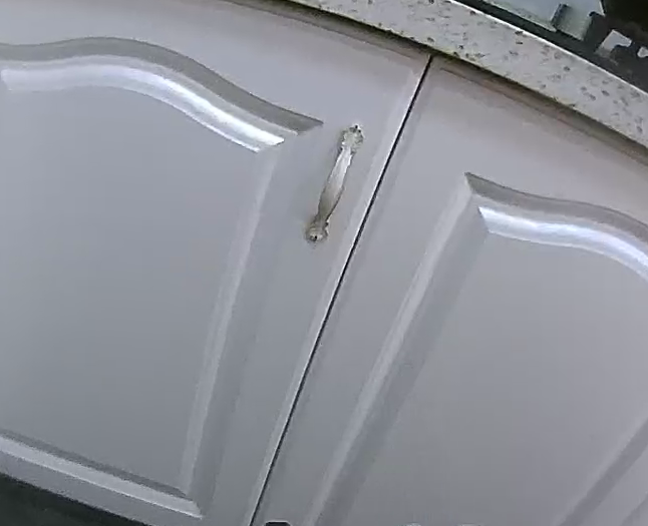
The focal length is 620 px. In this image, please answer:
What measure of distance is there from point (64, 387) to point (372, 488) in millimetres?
379

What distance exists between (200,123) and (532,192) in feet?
0.927

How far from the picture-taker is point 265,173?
20.57 inches

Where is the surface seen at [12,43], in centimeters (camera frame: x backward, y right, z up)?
(-48.3, -27.6, 21.0)

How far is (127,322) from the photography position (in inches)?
23.92

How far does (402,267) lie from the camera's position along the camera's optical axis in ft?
1.806

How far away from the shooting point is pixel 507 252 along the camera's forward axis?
531 mm

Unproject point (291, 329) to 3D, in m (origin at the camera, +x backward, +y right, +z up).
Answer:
(-0.591, -0.031, -0.063)

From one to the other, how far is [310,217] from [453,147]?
5.33 inches

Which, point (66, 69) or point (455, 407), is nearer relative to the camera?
point (66, 69)

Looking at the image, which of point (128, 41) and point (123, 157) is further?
point (123, 157)

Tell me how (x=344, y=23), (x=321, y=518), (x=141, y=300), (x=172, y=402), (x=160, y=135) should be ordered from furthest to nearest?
(x=321, y=518) > (x=172, y=402) > (x=141, y=300) > (x=160, y=135) > (x=344, y=23)

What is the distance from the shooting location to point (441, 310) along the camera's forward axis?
1.855 ft

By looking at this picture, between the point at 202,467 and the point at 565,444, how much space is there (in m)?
0.422

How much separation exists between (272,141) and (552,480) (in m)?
0.483

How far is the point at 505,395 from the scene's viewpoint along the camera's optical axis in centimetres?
59.9

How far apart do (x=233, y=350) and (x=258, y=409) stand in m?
0.079

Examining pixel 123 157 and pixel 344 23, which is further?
pixel 123 157

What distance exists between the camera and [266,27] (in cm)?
46.6

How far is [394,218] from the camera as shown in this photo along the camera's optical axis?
1.740 ft

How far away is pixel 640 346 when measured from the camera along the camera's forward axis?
0.554 meters

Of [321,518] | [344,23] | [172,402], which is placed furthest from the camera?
[321,518]

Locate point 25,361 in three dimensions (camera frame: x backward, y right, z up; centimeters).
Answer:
(-64.8, -34.4, -9.7)
